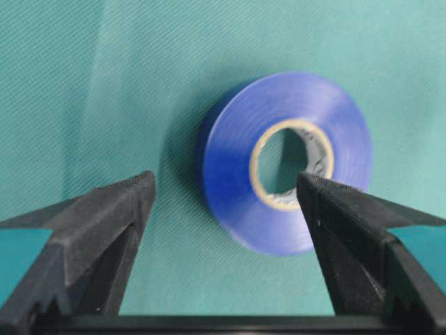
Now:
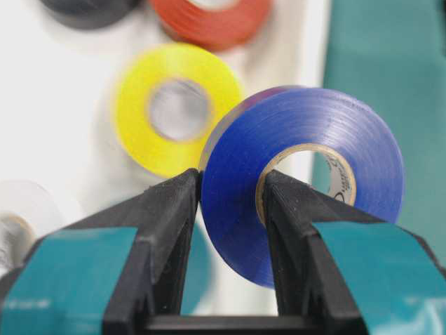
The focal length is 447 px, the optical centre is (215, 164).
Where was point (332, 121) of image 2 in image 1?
moved
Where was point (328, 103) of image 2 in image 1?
moved
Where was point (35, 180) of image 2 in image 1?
out of view
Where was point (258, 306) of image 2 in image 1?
out of view
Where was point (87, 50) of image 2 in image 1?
out of view
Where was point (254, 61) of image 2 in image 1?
out of view
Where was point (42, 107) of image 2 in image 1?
out of view
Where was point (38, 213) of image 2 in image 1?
out of view
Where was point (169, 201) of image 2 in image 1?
on the gripper
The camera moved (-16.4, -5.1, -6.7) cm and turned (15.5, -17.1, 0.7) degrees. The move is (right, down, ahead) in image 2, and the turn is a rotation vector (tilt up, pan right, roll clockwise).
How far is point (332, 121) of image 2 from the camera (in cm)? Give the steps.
Match in image 1: it moved, so can't triangulate
Depth ≈ 13.2 cm
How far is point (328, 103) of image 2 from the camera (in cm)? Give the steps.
Match in image 1: it moved, so can't triangulate
Depth ≈ 13.0 cm
